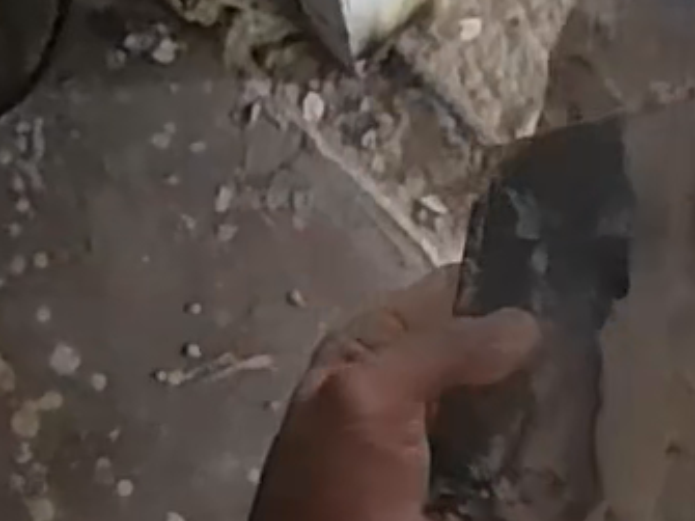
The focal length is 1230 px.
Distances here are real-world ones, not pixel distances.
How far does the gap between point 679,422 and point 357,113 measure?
0.31m

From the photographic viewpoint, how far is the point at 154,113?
62.6 centimetres

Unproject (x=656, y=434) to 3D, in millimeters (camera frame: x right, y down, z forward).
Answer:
(86, 49, 340)

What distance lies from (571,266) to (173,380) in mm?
280

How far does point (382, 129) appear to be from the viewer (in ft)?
2.01

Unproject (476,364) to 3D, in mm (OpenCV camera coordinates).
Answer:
(38, 31, 365)

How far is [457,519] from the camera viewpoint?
1.256 ft

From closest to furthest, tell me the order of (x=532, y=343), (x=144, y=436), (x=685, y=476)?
(x=685, y=476)
(x=532, y=343)
(x=144, y=436)

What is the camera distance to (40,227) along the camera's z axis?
62.6 centimetres

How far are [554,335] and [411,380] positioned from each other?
5.0cm

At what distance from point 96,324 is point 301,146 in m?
0.14

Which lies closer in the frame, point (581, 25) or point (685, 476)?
point (685, 476)

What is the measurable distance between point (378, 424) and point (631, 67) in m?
0.14

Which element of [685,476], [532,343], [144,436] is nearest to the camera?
[685,476]

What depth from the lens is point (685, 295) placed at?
34.8 cm

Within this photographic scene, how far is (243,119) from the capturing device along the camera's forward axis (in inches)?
24.34

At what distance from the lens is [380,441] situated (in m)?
0.35

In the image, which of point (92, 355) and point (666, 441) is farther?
point (92, 355)

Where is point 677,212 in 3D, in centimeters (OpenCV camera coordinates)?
(9.6, -1.4, 35.7)

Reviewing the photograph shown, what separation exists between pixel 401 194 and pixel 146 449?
0.18 m

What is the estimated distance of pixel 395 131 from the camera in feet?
2.01

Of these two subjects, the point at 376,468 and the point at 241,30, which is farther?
the point at 241,30

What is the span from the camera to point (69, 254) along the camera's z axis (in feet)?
2.04
